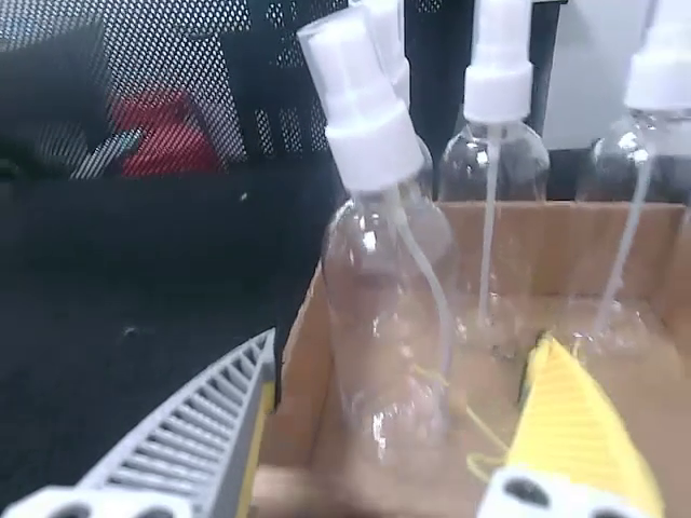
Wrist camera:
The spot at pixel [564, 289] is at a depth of 247 millimeters.
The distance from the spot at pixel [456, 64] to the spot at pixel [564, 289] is 184 millimeters.
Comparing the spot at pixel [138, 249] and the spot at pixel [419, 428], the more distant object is the spot at pixel [138, 249].
